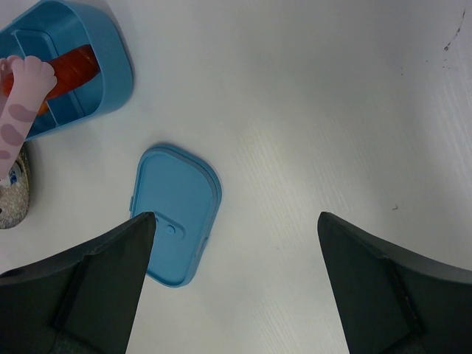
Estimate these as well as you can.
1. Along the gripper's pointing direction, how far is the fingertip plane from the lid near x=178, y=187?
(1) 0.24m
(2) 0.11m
2
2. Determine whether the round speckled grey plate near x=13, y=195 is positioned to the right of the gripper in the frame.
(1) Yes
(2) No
2
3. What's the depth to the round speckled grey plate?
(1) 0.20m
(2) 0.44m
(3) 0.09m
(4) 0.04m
2
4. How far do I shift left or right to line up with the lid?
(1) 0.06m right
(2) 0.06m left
2
